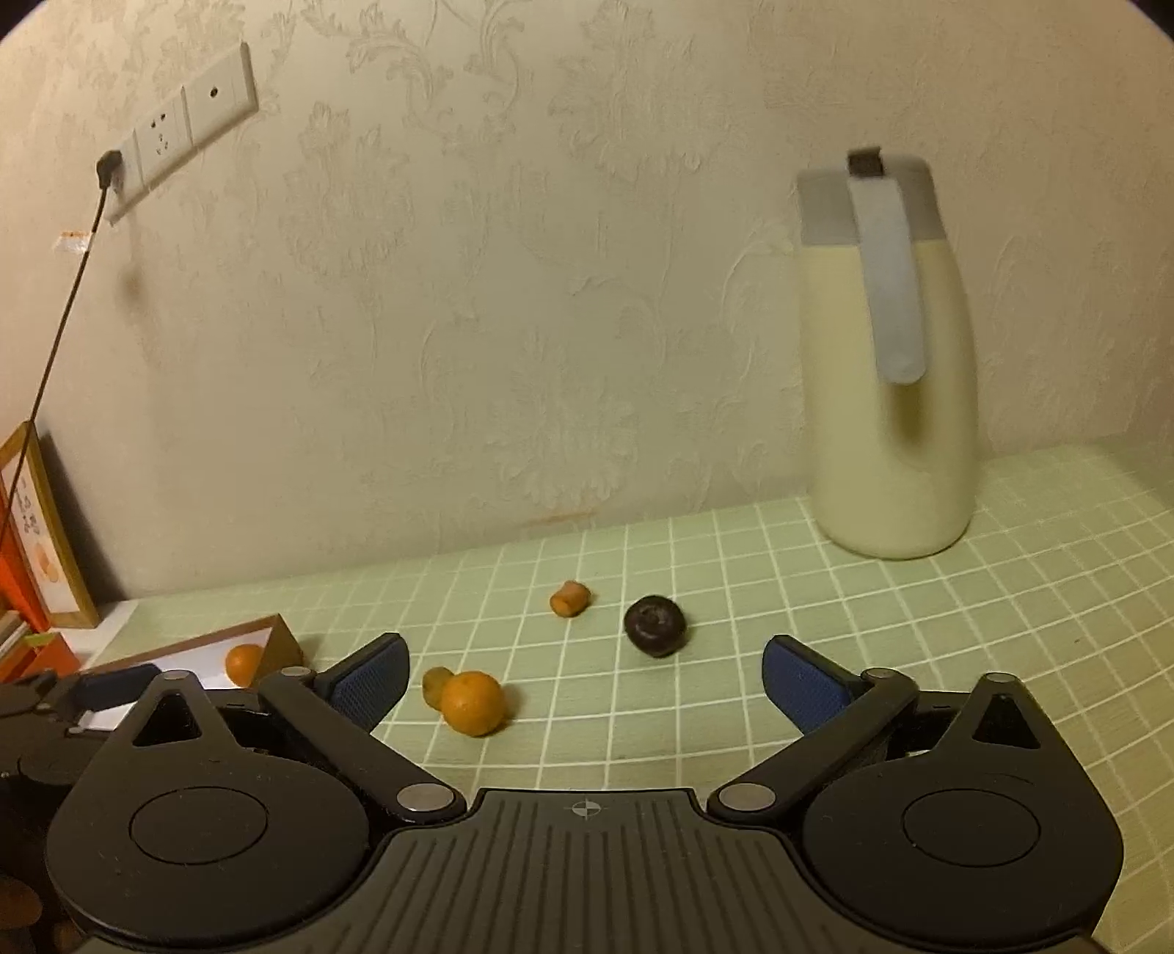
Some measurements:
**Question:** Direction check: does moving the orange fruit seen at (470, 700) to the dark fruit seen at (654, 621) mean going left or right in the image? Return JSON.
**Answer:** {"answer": "right"}

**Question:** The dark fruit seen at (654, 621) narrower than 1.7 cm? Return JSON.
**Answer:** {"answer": false}

